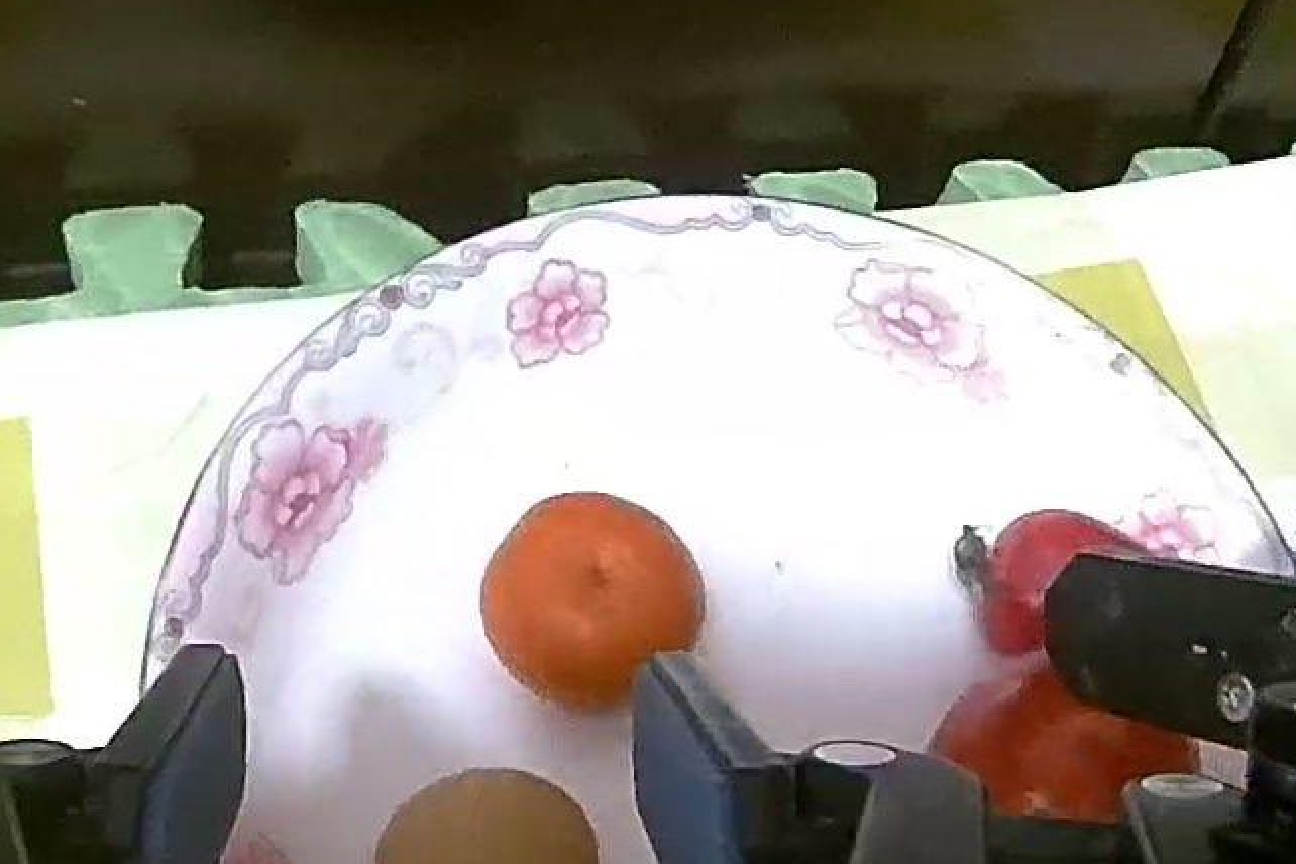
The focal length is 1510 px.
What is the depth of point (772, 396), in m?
0.261
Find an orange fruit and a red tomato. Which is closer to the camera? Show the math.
Orange fruit: at (592, 582), depth ≈ 21.6 cm
Red tomato: at (1040, 756), depth ≈ 19.0 cm
Depths: 19.0 < 21.6
Closer to the camera: red tomato
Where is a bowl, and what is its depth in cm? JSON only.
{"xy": [816, 390], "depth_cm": 26.1}
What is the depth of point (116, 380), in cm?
26.6
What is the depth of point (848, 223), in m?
0.256
